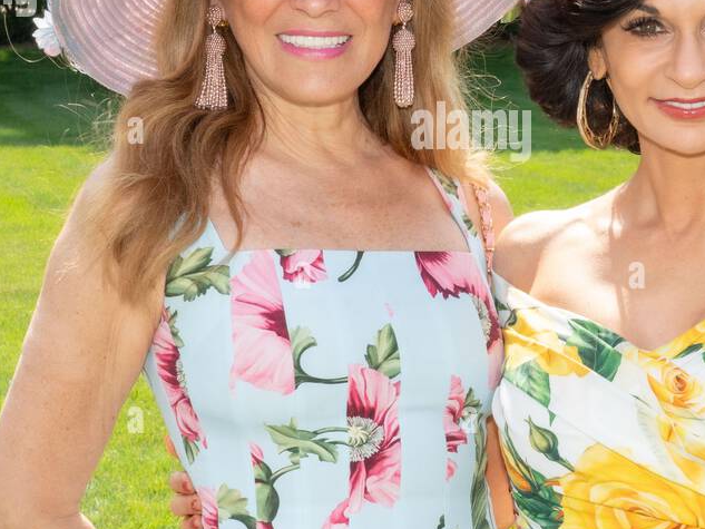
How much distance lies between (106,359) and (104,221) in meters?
0.23

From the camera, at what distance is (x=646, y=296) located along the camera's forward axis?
2.88m

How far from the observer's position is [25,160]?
13.6m

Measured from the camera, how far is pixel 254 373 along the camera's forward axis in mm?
2531

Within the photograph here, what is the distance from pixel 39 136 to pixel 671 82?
12849mm

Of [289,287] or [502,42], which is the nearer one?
[289,287]

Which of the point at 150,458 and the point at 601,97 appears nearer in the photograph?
the point at 601,97

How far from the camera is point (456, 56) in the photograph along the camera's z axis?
3.65 m

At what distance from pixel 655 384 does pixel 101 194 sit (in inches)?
41.3

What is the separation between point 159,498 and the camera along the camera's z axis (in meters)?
6.13

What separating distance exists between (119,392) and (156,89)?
628 mm

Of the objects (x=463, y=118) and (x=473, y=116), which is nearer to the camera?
(x=463, y=118)

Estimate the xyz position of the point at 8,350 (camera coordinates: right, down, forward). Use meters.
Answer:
(-1.80, 0.45, 7.97)

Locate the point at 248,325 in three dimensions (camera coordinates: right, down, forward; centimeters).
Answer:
(-18, 10, 255)

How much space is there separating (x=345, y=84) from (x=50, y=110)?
14583 mm

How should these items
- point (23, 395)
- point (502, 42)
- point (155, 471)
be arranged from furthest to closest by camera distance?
point (502, 42) > point (155, 471) > point (23, 395)

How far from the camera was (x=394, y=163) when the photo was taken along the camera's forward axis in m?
3.02

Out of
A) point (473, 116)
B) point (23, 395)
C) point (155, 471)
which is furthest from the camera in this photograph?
point (155, 471)

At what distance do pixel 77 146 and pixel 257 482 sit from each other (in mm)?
12260

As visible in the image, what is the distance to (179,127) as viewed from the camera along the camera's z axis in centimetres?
277

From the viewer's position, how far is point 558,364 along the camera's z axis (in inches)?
110

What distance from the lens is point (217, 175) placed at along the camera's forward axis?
2731 millimetres

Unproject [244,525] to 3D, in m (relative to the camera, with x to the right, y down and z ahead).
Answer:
(-0.18, 0.45, 2.58)
